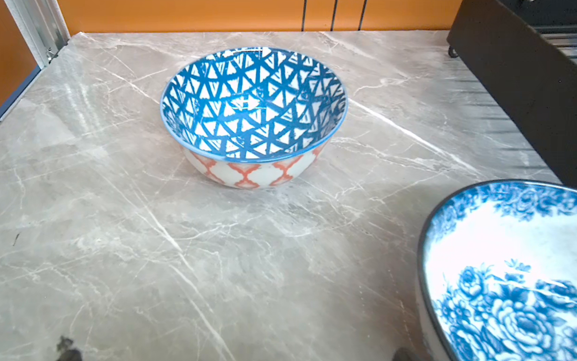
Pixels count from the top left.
I'd like to know which is nearer the camera: the spot at (113, 315) or the spot at (132, 27). Return JSON. Answer: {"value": "spot at (113, 315)"}
Can you see whether the spot at (377, 94) or the spot at (504, 39) is farther from the camera? Return JSON. Answer: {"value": "spot at (377, 94)"}
Assess if the spot at (523, 10) is at a larger distance from the camera than the spot at (351, 268). Return JSON. Answer: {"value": true}
